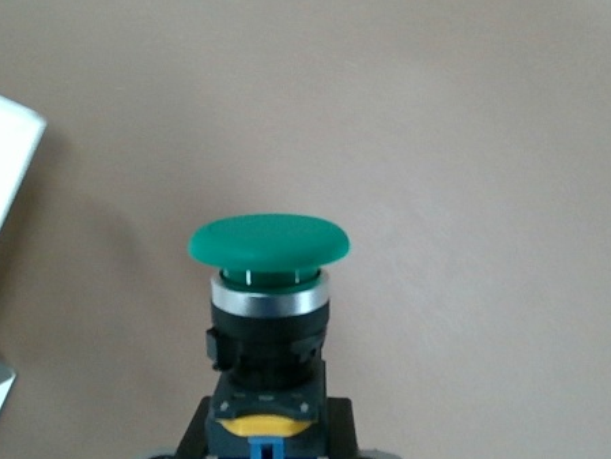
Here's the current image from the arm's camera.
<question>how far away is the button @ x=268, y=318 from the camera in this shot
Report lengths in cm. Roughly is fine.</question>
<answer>12 centimetres</answer>
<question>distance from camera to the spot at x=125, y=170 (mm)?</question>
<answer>380 millimetres</answer>
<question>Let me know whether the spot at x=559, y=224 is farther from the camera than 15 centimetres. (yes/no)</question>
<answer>yes</answer>
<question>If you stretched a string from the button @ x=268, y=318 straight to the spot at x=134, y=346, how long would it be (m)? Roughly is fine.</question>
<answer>0.29 metres</answer>
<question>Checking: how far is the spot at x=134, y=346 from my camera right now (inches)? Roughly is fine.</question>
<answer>15 inches</answer>
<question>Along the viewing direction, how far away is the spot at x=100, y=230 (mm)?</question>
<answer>381 millimetres</answer>
